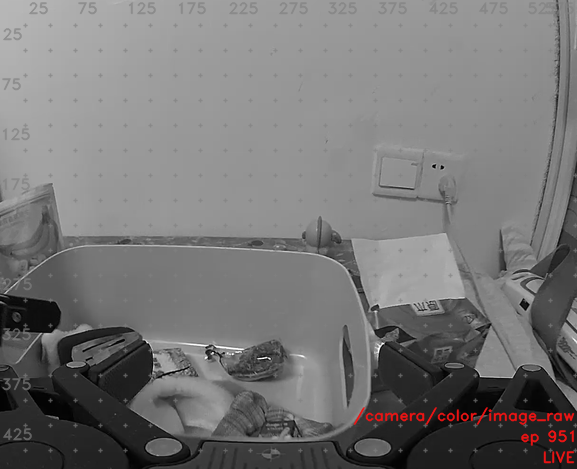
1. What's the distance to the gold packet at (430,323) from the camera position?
12.1 in
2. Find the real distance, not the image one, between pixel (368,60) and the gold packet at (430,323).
16.5 in
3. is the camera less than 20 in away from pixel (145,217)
No
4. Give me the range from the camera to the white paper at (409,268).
14.1 in
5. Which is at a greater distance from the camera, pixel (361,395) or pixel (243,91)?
Pixel (243,91)
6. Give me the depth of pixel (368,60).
20.3 in
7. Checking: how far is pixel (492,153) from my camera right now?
22.6 in
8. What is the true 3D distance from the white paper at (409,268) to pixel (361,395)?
8.2 in
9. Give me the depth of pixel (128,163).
22.6 in
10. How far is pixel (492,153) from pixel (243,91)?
18.1 in
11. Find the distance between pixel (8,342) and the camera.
12.8 in
